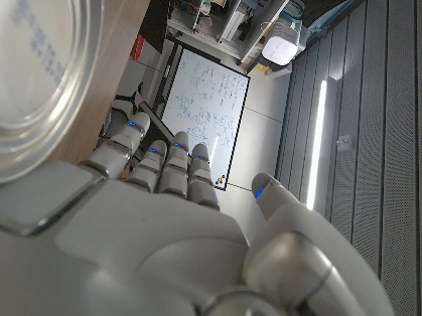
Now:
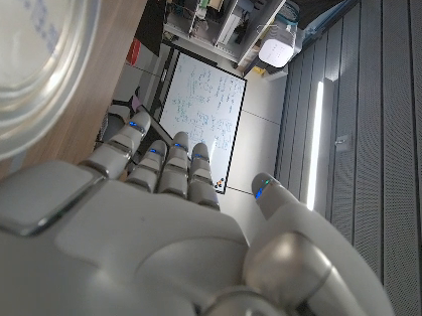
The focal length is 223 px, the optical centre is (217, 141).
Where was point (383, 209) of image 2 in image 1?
[382, 210]
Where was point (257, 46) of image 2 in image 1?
[261, 43]
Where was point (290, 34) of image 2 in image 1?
[295, 32]
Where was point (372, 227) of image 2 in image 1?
[371, 227]
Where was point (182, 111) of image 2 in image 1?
[185, 107]
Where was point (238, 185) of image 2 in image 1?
[239, 182]
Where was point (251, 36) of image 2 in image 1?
[255, 33]
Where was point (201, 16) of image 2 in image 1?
[205, 12]
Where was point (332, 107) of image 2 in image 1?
[335, 106]
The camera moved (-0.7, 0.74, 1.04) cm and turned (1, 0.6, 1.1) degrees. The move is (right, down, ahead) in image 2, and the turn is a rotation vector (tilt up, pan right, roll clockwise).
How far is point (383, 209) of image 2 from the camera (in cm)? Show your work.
In image 1: (382, 210)
Lens distortion: small, but non-square pixels can throw off triangulation
Depth by eye ≈ 139.5 cm
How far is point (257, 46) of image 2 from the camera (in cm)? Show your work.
In image 1: (261, 43)
Lens distortion: small, but non-square pixels can throw off triangulation
Depth by eye ≈ 235.2 cm
